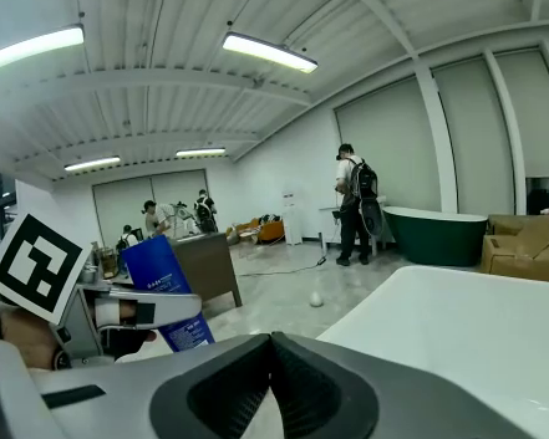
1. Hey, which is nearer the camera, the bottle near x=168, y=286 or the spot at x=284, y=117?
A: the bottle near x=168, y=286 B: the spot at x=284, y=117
A
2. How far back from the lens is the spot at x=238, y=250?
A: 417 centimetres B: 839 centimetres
A
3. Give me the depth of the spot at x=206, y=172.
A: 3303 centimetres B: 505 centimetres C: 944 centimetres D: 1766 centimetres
B
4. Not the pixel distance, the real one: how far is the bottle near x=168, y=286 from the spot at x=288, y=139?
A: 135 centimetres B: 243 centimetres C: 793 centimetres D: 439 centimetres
D
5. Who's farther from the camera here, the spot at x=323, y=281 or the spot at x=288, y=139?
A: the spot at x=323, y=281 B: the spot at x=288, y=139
B
